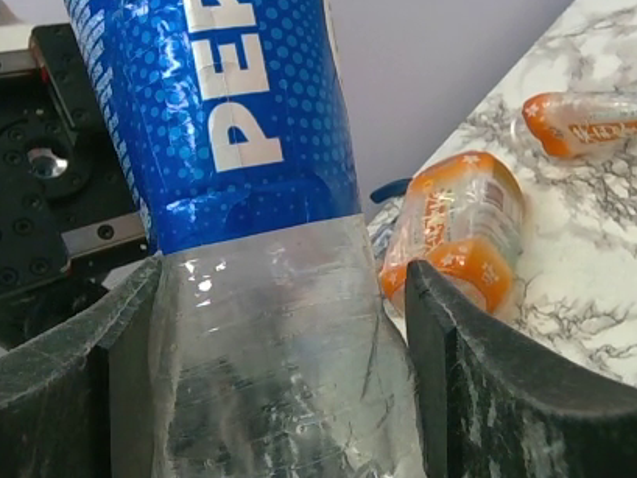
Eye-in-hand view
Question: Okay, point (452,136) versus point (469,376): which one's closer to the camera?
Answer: Point (469,376)

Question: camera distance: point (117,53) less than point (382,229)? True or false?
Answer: True

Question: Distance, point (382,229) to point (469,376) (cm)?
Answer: ~64.8 cm

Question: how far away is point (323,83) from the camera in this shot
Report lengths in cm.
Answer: ~10.8 cm

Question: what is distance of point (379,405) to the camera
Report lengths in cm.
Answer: ~11.0 cm

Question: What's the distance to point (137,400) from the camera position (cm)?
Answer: ~10.6 cm

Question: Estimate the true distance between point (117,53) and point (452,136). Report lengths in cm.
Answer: ~68.3 cm

